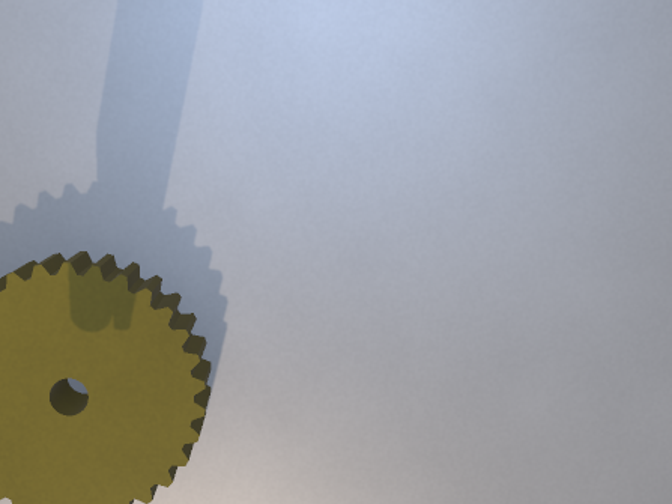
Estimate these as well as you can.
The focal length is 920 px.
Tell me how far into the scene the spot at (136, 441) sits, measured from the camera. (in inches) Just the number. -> 5.7
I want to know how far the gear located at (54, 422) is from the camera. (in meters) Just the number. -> 0.144
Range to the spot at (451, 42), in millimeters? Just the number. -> 149
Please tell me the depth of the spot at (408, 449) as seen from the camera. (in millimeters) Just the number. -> 159
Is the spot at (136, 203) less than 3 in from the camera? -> No.
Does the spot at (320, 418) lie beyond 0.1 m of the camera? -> Yes.
